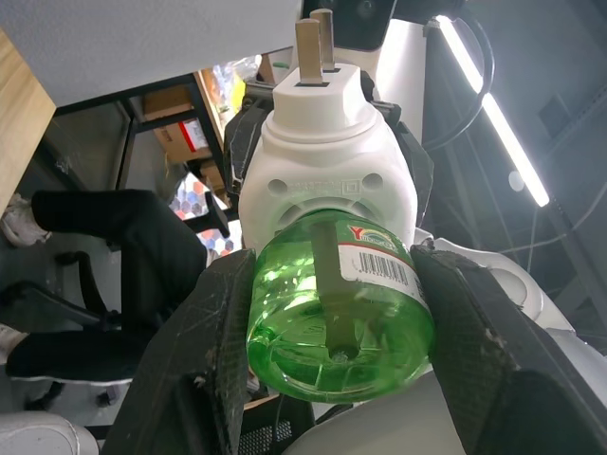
Measure how far the surface at 185,325 and the surface at 321,14 are from each other. Use centimetres. Tell me briefly.
It comes to 8.1 cm.
Please report the distance between the lens and the surface at 297,140. Use centimetres. Tell me briefly.
Its depth is about 9.3 cm.
Depth estimate for the surface at 373,251, please. Use centimetres. Tell me briefly.
8.3 cm.
Estimate the camera's range to the surface at 321,14. Use centimetres. Tell me briefly.
It's about 9.4 cm away.
What distance separates the surface at 185,325 from the camera, in centimetres? Tell me briefly.
It's roughly 6.6 cm from the lens.
depth of the surface at 347,271
Use centimetres. Tell me briefly.
The camera is 7.7 cm from the surface at 347,271.
Could you check if the surface at 450,304 is closer to the camera than 4 cm? Answer yes or no.
No.
What depth would a depth sensor at the camera report for the surface at 112,38, in centimetres? Tell me briefly.
Looks like 58.5 cm.
